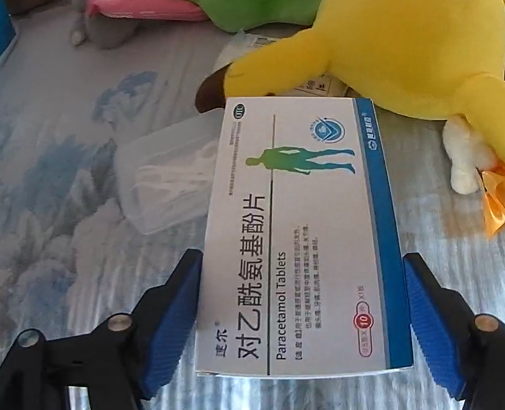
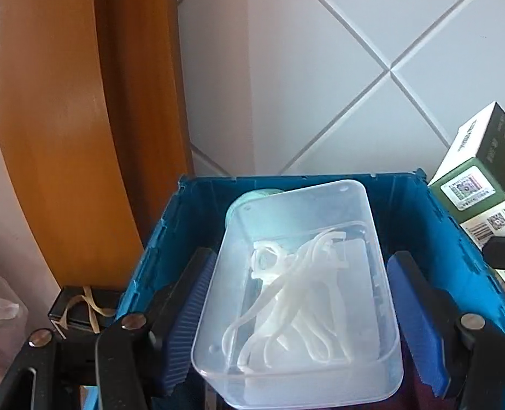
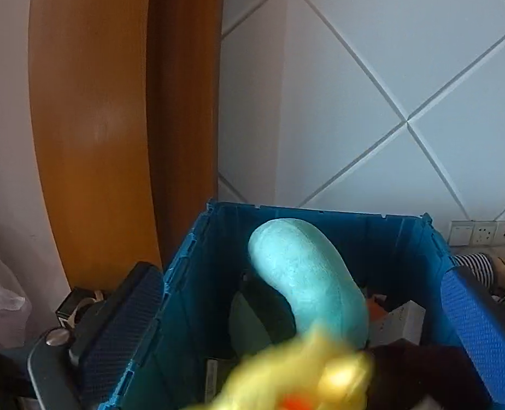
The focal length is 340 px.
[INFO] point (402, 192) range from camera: 782 millimeters
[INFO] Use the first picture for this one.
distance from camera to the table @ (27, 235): 234 millimeters
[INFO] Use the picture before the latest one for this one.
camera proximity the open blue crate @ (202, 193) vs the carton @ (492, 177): the carton
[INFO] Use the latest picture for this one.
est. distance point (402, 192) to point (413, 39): 377 millimeters
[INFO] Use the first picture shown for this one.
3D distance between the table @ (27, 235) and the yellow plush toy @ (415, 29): 320 millimeters
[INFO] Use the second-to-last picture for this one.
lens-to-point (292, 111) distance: 689 millimeters
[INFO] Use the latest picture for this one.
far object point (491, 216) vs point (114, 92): point (491, 216)
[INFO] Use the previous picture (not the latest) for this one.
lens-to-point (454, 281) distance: 367 millimeters
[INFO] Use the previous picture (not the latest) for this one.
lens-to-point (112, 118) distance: 556 millimeters
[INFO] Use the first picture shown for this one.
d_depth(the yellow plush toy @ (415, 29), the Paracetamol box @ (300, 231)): 27 millimeters
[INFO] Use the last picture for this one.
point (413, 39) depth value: 617 millimeters
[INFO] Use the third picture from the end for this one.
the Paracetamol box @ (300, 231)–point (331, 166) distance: 33 millimeters
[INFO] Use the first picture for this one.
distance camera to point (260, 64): 209 millimeters
